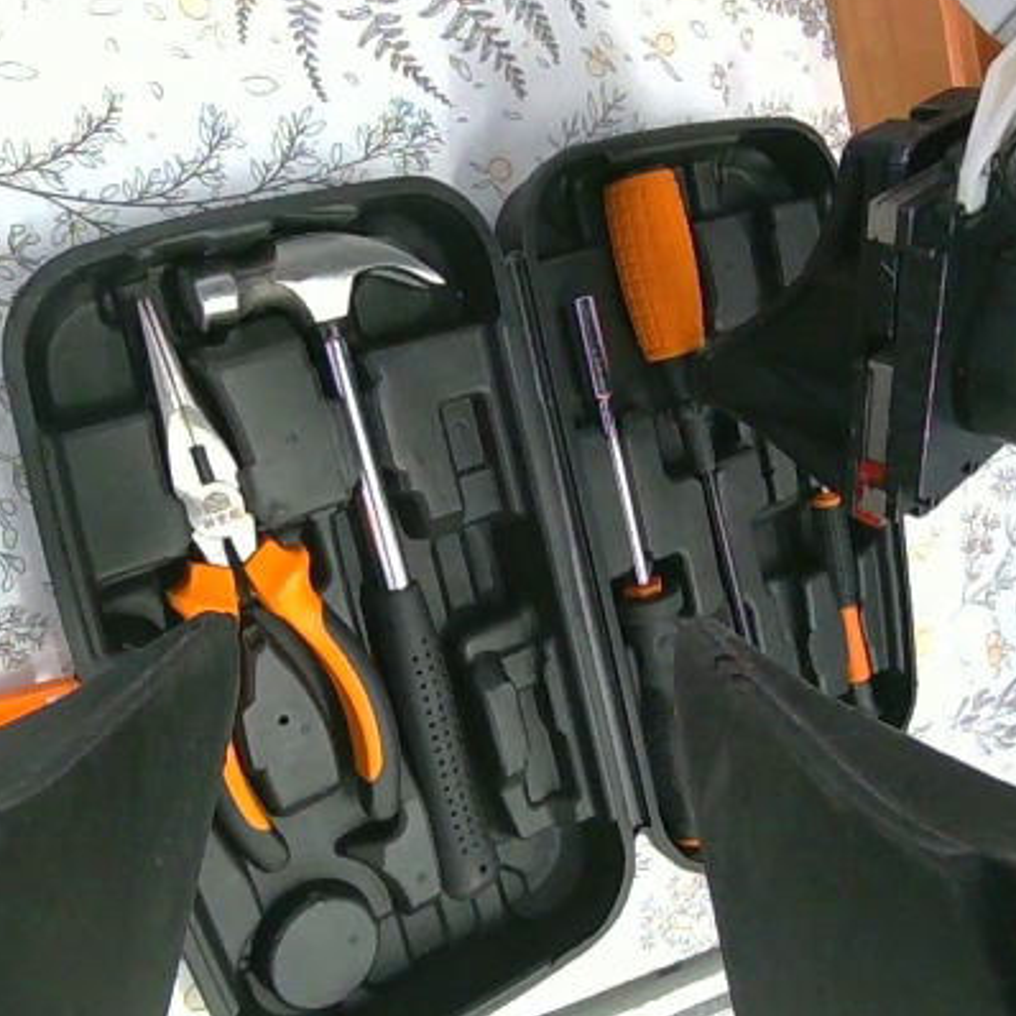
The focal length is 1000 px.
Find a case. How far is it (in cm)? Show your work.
Location: (335, 963)
Edge pixels: (403, 179), (548, 972)
Span in the image = √((548 − 403)² + (972 − 179)²) = 806 px
Physical span ≈ 25.2 cm
Depth = focal length × physical span ÷ span in the image = 1000 × 25.2 ÷ 806 = 31.3 cm
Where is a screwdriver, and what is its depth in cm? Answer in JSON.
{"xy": [649, 606], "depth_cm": 33.6}
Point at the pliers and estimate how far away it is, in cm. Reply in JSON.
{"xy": [233, 555], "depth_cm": 26.8}
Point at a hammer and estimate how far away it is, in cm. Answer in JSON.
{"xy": [307, 279], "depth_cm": 27.5}
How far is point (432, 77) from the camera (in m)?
0.315
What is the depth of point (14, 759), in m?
0.088
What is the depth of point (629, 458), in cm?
33.1
